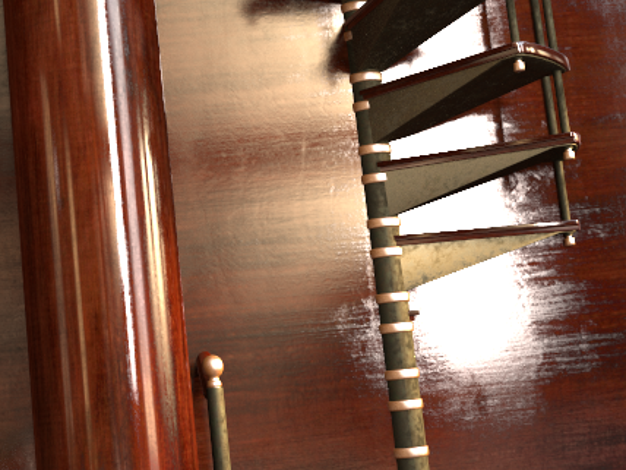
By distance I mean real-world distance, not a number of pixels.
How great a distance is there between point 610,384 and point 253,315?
2.70 feet

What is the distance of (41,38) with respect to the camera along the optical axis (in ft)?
8.06

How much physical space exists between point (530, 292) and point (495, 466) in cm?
39

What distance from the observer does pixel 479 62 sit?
107 inches

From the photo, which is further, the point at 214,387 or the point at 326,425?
the point at 326,425

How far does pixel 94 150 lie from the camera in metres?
2.42

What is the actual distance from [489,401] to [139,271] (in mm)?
918

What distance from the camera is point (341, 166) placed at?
2923 millimetres

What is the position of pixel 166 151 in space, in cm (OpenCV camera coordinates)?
(-29, -16, 255)

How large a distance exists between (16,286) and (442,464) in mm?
999

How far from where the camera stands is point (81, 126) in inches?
95.6

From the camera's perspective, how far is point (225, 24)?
291 centimetres

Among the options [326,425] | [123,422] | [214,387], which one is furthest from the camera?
[326,425]

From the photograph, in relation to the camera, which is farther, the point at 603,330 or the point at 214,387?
the point at 603,330

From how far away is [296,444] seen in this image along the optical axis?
282 cm

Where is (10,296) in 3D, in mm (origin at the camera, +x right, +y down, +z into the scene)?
(-642, 131, 2737)

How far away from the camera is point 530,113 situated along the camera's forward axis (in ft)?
9.95

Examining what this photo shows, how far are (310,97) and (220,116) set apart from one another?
8.4 inches

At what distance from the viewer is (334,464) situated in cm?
284

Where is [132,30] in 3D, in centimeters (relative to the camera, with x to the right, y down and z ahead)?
(-35, -40, 250)

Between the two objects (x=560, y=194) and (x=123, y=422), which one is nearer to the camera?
(x=123, y=422)

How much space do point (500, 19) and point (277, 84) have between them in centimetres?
56

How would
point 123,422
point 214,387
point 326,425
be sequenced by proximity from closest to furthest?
point 123,422
point 214,387
point 326,425
